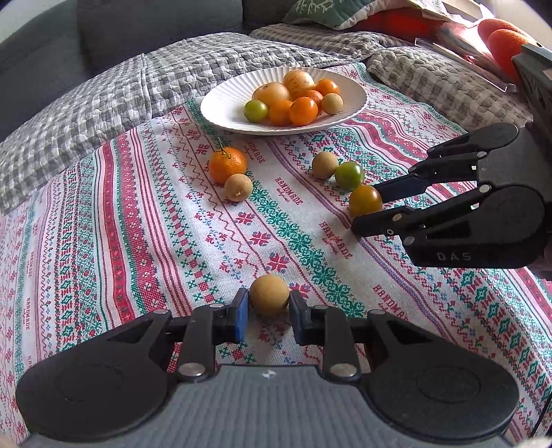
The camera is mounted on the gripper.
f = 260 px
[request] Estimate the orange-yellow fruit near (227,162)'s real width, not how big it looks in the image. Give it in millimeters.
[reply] About 39 millimeters.
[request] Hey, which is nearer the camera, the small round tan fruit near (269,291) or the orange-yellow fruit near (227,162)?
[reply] The small round tan fruit.
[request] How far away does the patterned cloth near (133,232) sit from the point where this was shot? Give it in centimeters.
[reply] About 21.7 centimeters.
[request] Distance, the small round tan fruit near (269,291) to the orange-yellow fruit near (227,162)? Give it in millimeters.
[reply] About 139 millimeters.
